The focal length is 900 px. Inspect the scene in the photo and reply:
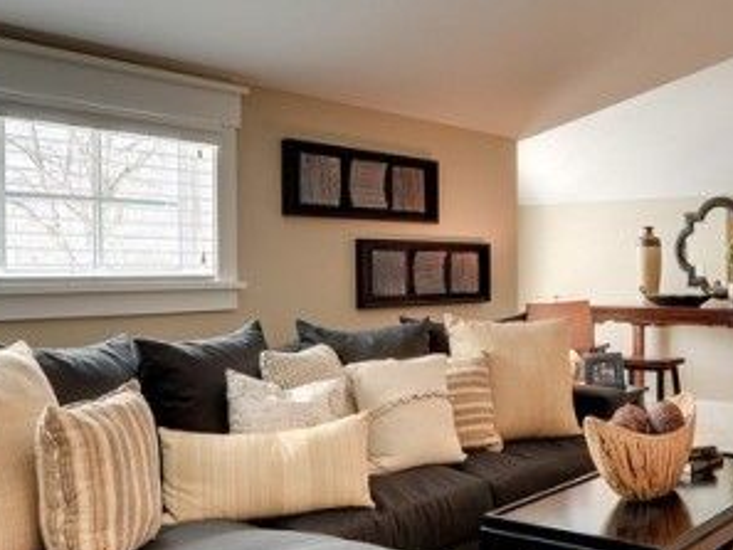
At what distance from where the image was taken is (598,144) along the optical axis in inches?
233

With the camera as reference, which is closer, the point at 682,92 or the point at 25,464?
the point at 25,464

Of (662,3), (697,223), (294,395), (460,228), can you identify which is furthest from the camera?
(697,223)

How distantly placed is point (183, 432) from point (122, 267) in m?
1.00

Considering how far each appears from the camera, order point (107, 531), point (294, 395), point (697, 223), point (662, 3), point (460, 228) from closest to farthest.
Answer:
point (107, 531)
point (294, 395)
point (662, 3)
point (460, 228)
point (697, 223)

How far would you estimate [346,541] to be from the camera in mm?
2267

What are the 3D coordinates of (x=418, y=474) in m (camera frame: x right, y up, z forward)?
(0.18, -0.64, 2.90)

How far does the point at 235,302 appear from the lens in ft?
12.5

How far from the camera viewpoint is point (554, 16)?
11.6ft

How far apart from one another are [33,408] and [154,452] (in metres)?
0.28

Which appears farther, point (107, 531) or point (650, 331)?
point (650, 331)

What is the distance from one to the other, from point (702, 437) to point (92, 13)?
429 centimetres

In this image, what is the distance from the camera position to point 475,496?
2.84 m

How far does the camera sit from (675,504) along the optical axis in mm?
2395

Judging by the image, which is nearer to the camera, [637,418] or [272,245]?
[637,418]

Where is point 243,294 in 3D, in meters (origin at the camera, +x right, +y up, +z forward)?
(-0.45, -0.08, 3.83)

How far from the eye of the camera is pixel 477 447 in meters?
3.21

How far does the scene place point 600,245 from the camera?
6346 millimetres

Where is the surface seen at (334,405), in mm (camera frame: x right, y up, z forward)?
(-75, -400, 2850)

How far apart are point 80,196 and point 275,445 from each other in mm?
1294

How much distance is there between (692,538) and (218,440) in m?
1.28

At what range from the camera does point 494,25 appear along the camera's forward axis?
356 cm

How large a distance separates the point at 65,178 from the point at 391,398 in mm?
1323
